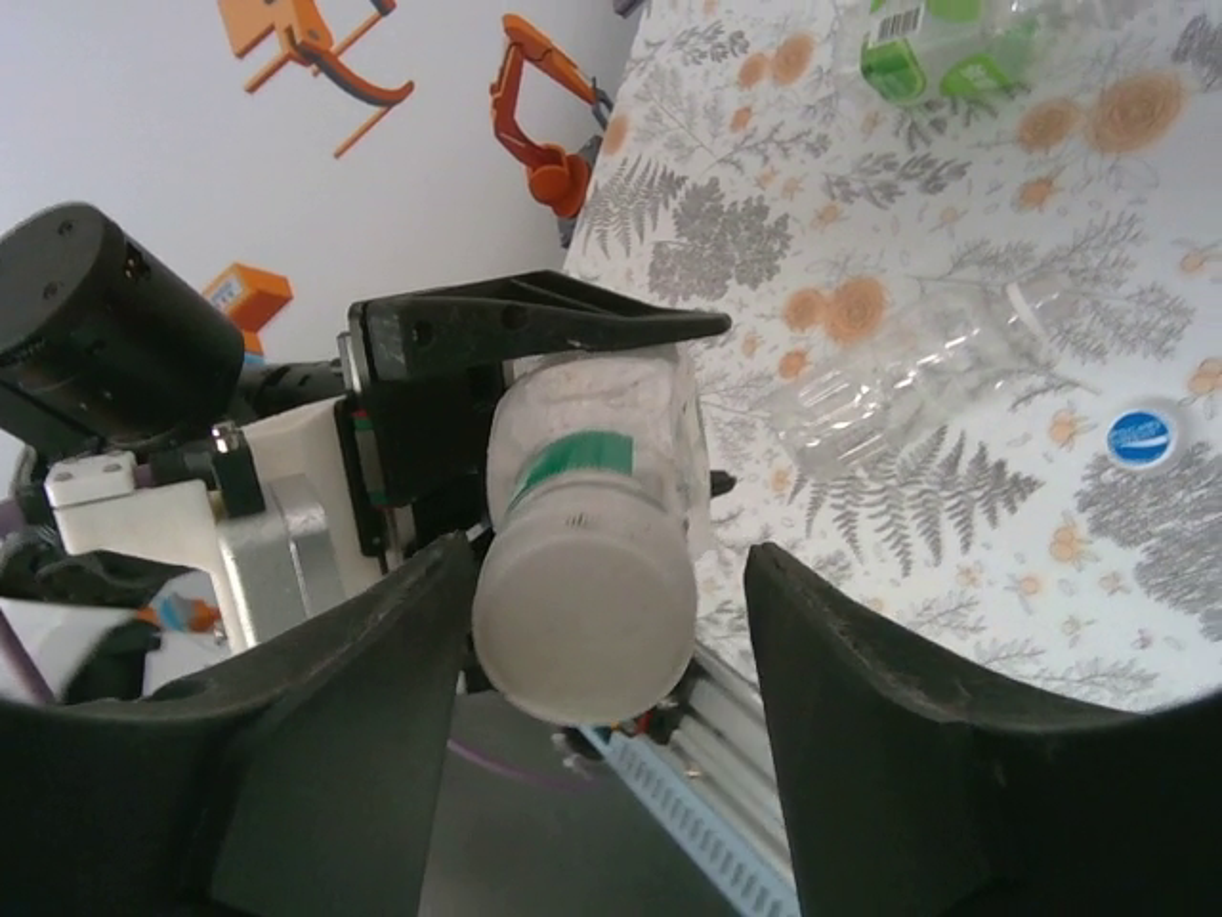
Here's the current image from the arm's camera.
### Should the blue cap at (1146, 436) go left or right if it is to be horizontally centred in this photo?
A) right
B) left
B) left

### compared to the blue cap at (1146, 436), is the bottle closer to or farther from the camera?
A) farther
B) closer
B) closer

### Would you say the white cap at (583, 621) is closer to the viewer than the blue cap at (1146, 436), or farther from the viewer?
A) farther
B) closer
B) closer

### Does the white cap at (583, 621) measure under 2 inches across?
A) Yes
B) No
A) Yes

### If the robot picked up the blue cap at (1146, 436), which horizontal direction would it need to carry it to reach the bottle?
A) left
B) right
A) left

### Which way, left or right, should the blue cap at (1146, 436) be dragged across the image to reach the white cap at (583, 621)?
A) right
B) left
B) left

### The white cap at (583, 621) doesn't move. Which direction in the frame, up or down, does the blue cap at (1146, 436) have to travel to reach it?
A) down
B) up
A) down

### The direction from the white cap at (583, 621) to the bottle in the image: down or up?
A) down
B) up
B) up

